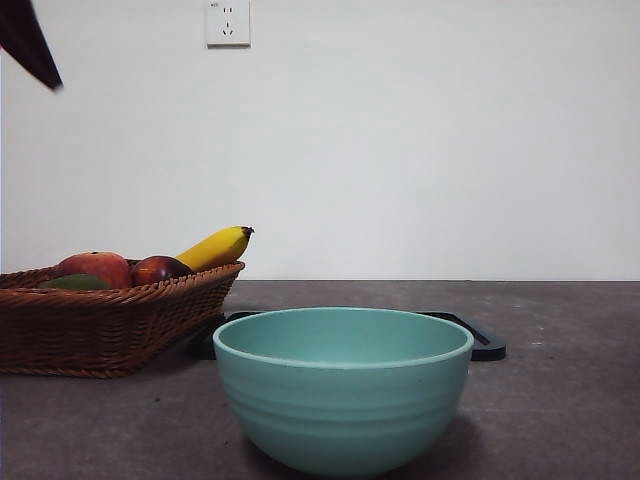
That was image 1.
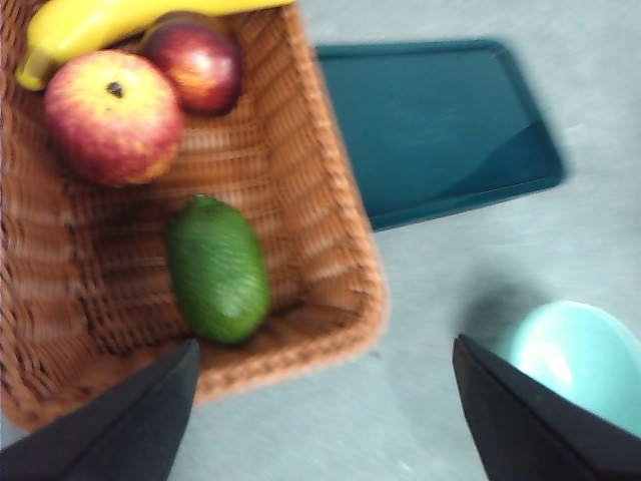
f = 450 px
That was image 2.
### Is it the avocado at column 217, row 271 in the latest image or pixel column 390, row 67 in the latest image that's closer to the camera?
the avocado at column 217, row 271 in the latest image

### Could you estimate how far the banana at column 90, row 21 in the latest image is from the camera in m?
0.268 metres

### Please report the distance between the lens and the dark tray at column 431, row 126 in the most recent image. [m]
0.396 metres

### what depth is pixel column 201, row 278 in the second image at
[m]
0.241 metres

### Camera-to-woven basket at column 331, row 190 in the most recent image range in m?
0.285 metres

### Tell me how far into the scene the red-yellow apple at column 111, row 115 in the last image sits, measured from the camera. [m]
0.234 metres

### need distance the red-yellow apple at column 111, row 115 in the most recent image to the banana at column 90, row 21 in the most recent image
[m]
0.079 metres

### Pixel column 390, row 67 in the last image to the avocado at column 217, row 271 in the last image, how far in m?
0.259 metres

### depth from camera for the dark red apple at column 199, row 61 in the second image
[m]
0.271 metres

